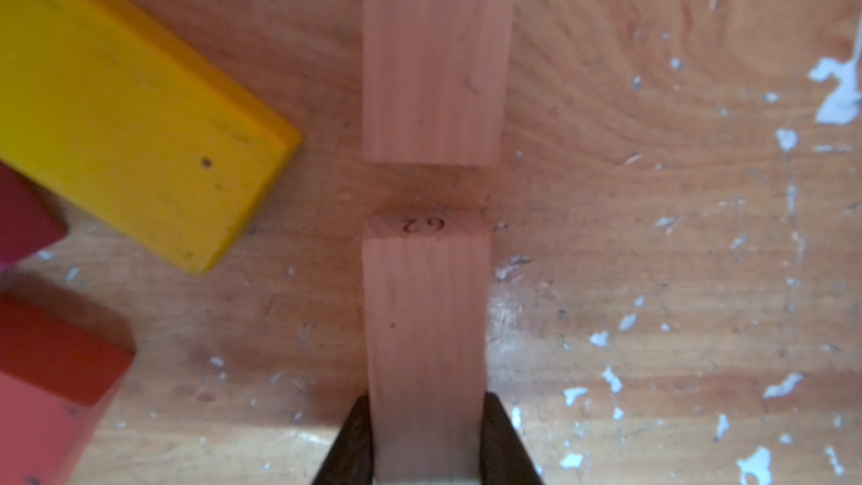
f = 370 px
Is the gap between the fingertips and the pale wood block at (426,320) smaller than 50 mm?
yes

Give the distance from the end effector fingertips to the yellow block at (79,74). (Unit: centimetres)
9.6

